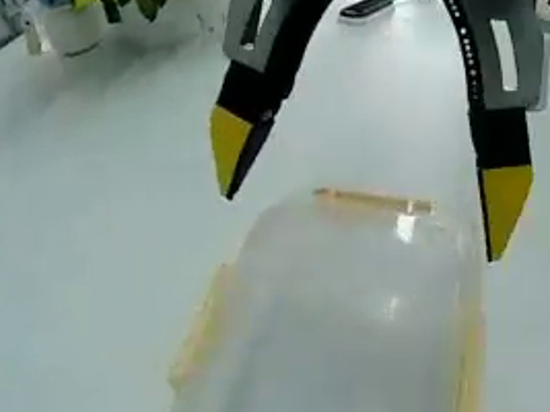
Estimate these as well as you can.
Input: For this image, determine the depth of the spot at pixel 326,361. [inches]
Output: ~9in
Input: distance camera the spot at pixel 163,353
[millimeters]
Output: ~249mm
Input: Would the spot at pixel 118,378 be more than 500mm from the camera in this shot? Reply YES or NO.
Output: NO
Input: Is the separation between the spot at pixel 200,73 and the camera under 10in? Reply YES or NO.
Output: NO
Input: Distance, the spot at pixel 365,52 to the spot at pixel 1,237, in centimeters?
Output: ~47cm
